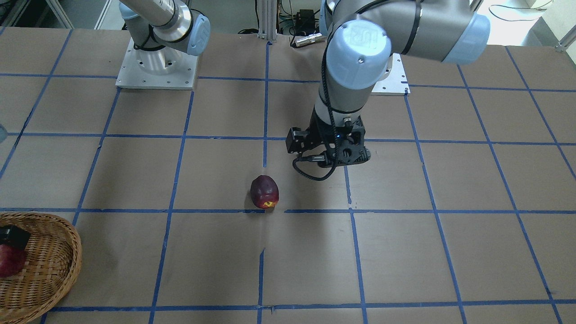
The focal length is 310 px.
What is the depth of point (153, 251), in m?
0.786
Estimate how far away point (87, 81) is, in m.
1.049
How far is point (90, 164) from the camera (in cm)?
90.1
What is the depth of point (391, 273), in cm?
78.7
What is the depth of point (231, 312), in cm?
72.5
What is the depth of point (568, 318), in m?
0.750
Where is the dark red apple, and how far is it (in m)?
(264, 190), 0.805 m
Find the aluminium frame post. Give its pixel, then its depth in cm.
(267, 9), 109.0 cm
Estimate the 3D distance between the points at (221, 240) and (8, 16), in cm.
263.1
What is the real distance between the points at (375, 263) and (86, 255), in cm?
71.9
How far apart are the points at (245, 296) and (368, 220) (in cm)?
37.8
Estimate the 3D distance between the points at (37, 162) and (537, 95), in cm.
163.1
